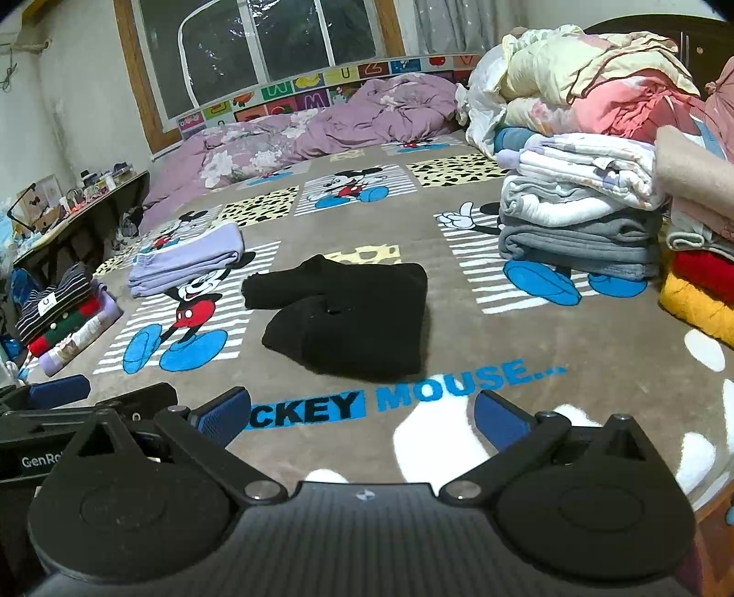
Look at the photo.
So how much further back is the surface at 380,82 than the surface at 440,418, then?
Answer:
around 116.9 cm
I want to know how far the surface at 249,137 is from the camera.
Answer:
around 147.1 cm
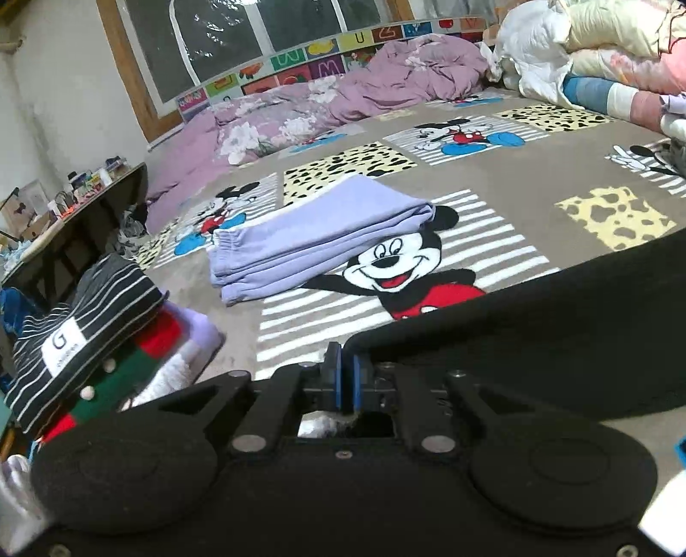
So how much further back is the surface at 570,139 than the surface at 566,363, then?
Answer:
around 37.0 cm
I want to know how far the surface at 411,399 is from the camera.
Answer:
around 7.9 cm
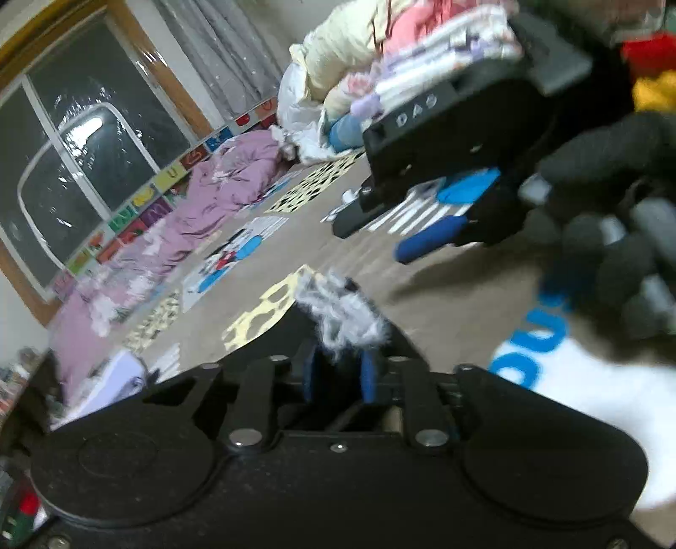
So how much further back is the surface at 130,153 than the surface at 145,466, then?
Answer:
around 132.4 cm
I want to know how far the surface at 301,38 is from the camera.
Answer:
around 157.6 cm
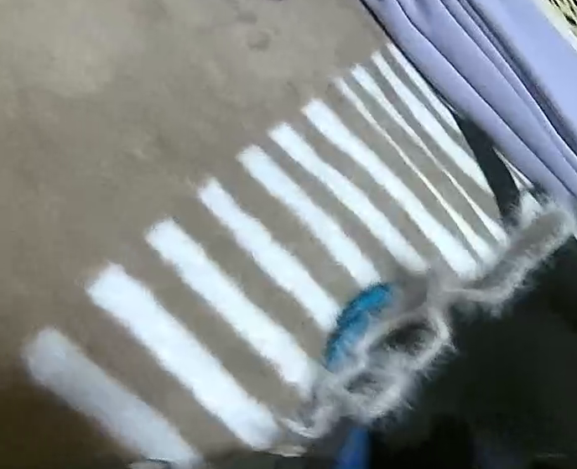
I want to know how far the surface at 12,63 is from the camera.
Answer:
around 15.5 cm
